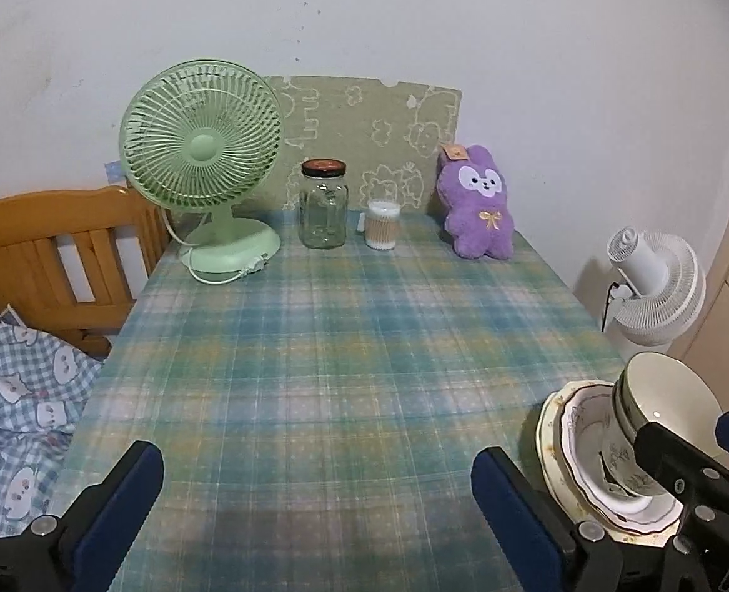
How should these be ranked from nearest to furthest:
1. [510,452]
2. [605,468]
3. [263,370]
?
[605,468] → [510,452] → [263,370]

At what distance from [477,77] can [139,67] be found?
621 mm

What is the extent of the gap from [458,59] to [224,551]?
0.797 metres

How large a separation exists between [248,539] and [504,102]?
80.5 centimetres

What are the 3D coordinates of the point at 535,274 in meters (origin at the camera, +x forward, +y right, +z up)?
(0.653, 0.313, 0.045)

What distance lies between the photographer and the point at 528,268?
66.5 cm

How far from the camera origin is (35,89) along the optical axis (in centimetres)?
46.8

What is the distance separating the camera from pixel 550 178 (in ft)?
2.507

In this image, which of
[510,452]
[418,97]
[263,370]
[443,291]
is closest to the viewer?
[510,452]

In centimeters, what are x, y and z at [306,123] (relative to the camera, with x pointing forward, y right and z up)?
(64.8, -9.7, 31.7)

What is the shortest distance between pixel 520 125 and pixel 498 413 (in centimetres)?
59.3

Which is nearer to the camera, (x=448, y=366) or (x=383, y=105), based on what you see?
(x=448, y=366)

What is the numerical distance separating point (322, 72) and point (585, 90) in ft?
1.833

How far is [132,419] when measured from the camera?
32.5cm

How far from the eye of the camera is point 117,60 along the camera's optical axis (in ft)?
1.632

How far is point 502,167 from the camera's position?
29.25 inches

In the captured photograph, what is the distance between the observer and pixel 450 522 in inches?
11.03

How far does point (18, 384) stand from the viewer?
55.5 cm

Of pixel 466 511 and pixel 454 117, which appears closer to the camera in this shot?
pixel 466 511

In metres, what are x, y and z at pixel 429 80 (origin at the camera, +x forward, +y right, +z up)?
(0.628, 0.130, 0.400)

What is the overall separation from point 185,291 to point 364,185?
0.398 metres

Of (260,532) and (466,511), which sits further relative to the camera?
(466,511)

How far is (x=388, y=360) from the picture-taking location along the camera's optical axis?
438 mm
